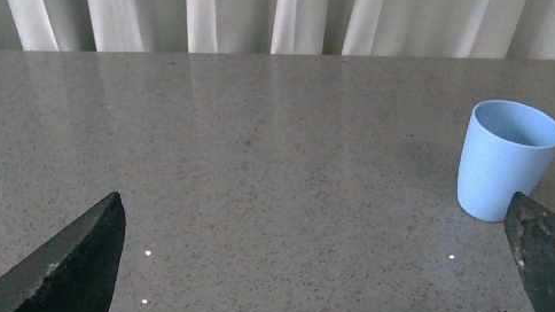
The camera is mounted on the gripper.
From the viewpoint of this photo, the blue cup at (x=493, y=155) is 39.7cm away.
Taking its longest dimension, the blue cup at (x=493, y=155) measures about 11.4cm.
